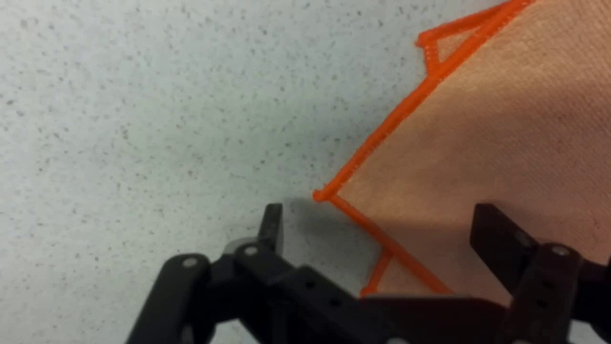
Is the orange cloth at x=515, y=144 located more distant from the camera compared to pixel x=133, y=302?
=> No.
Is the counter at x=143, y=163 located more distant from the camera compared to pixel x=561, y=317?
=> Yes.
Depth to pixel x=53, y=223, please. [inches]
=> 7.1 in.
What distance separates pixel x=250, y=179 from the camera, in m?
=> 0.171 m.
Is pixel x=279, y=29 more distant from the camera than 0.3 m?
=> No.
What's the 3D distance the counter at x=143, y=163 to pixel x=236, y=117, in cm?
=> 5.1 cm.
